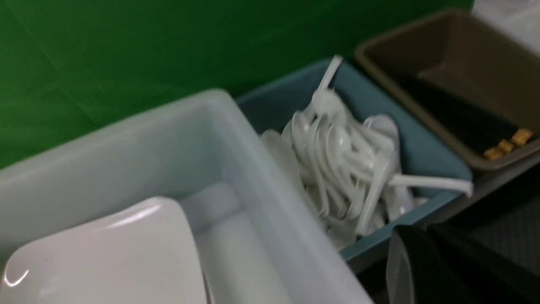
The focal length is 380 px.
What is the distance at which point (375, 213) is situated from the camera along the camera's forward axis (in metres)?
0.469

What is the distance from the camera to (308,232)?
36.8 cm

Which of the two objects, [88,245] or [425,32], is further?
[425,32]

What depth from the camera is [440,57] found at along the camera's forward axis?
0.719 m

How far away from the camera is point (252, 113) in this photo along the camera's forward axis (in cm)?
60.2

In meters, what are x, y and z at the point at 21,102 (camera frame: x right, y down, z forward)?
(-0.283, -0.061, 0.433)

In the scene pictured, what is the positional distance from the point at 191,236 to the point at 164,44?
24.7 cm

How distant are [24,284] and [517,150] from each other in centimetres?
64.1

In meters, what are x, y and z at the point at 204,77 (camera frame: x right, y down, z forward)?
(-0.094, -0.111, 0.536)

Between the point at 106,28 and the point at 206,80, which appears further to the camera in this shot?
the point at 206,80

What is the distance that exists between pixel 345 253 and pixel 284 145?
0.191 metres

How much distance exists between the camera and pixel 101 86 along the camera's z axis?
1.532 ft

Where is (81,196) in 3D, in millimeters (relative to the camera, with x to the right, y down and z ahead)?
(-252, 53, 506)

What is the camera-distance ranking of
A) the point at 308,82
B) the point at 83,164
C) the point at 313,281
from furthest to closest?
1. the point at 308,82
2. the point at 83,164
3. the point at 313,281

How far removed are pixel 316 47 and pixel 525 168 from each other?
35.6 cm

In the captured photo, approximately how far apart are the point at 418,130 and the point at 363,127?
0.242ft

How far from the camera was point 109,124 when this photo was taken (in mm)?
505

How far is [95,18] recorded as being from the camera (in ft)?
1.351

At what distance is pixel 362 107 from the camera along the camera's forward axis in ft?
1.927

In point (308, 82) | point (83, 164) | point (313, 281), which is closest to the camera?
point (313, 281)

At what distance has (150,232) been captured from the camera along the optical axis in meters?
0.522

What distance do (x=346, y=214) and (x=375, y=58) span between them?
30.6 cm

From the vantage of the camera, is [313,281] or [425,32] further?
[425,32]
